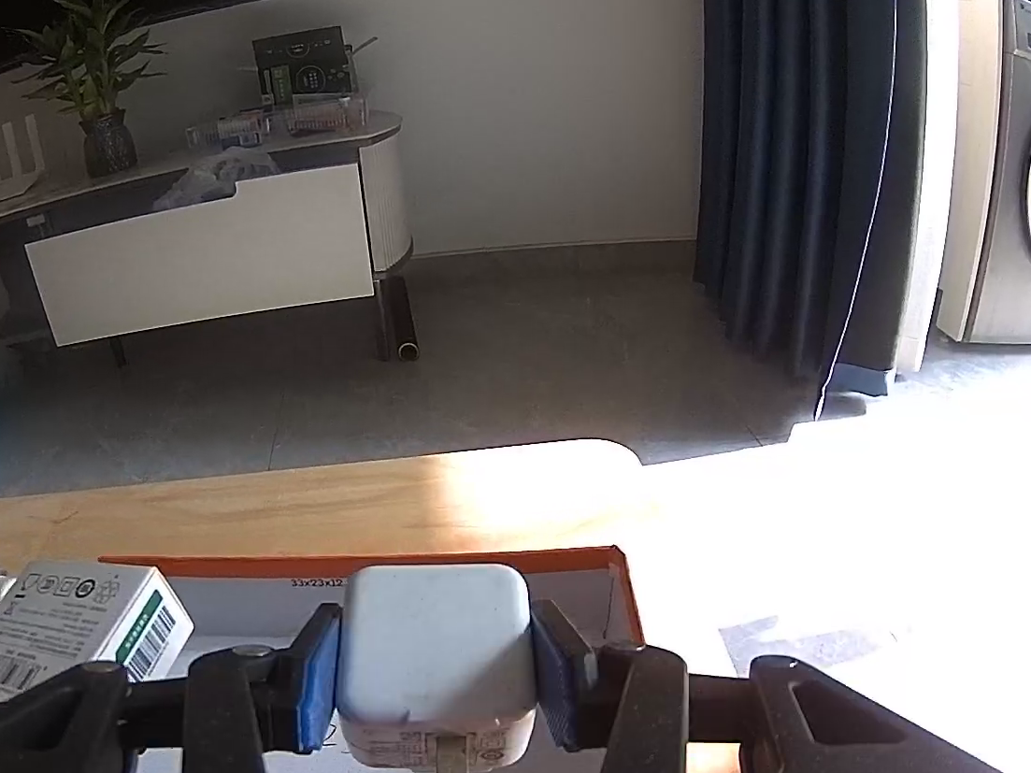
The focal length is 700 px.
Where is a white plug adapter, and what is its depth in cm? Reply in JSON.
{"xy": [435, 652], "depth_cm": 11.3}
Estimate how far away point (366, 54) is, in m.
1.267
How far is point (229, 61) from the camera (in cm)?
124.7
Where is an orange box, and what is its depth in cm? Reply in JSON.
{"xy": [624, 592], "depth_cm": 24.7}
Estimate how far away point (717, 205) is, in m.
1.304
